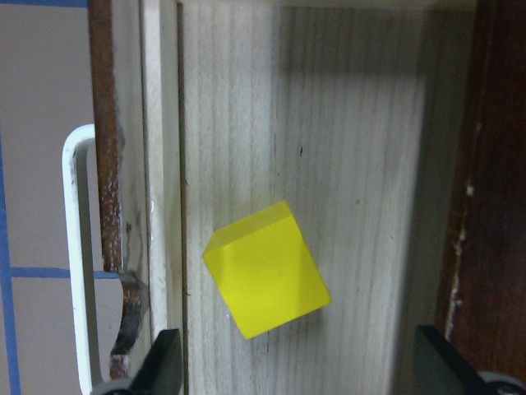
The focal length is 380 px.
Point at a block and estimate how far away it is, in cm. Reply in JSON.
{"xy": [258, 259], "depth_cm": 18.6}
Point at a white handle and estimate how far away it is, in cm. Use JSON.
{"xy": [77, 143], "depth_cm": 19.0}
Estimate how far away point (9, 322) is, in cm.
36.4
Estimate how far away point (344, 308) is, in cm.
24.4
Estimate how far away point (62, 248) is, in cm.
35.4
